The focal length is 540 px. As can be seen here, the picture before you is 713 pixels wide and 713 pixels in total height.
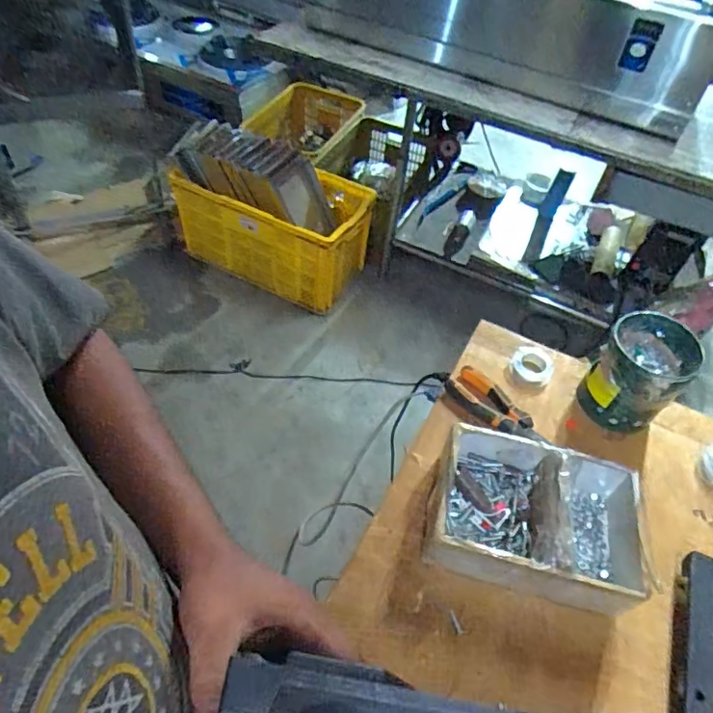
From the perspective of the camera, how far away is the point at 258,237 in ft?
5.774

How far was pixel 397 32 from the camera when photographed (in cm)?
155.7

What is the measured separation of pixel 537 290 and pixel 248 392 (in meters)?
1.000

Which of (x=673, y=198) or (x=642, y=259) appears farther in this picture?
(x=642, y=259)

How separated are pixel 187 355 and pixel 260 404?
0.283 meters

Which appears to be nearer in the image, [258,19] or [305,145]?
[305,145]

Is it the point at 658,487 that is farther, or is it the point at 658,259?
the point at 658,259

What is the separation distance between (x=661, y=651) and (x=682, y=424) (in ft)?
1.053

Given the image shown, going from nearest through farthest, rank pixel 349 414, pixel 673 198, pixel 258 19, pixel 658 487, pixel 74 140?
1. pixel 658 487
2. pixel 673 198
3. pixel 349 414
4. pixel 74 140
5. pixel 258 19

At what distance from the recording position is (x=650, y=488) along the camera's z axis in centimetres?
69.6

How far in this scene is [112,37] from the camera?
2.025 m

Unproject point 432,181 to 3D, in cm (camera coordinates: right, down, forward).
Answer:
(28.6, -66.1, 203.8)

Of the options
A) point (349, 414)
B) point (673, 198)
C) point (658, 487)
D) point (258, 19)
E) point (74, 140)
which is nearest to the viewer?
point (658, 487)

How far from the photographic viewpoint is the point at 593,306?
177.7 cm

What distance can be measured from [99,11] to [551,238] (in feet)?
5.852

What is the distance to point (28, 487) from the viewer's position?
232mm

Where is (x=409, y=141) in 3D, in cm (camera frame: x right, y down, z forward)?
(20.4, -82.3, 206.1)

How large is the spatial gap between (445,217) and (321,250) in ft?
1.604

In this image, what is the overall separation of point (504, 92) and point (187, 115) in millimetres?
1386

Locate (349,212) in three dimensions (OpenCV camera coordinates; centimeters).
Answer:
(-2.5, -49.0, 183.7)

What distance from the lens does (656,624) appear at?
0.590 meters

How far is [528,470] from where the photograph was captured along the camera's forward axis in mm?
655

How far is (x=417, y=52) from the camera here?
156.0 centimetres
